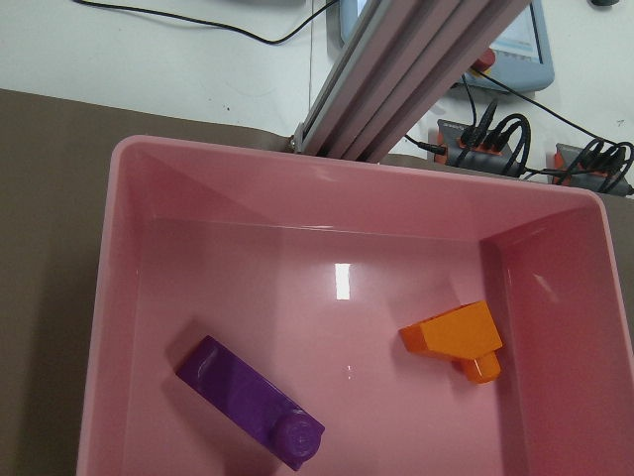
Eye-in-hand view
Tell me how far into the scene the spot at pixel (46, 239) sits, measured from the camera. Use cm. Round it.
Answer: about 31 cm
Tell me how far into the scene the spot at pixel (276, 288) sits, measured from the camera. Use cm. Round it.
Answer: about 34 cm
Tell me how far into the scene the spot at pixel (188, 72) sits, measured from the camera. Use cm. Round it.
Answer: about 49 cm
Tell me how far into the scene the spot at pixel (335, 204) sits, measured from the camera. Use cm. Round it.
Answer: about 32 cm
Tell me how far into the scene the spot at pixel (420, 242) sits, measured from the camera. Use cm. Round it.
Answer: about 39 cm
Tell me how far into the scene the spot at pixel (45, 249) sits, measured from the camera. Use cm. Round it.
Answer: about 30 cm
